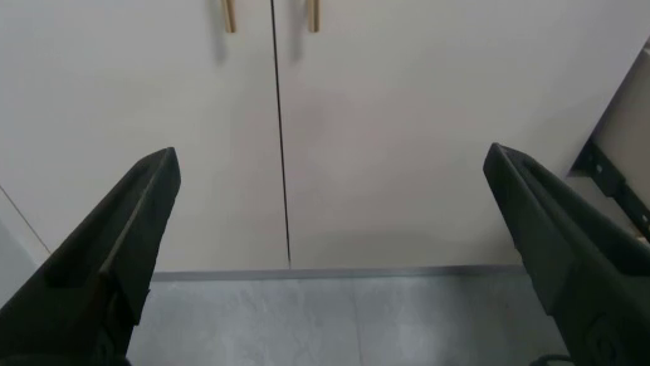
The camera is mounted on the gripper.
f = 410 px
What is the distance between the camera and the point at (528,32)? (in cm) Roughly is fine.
41 centimetres
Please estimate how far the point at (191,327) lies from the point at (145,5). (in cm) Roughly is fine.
55 centimetres
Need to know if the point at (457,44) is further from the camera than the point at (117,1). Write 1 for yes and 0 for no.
1
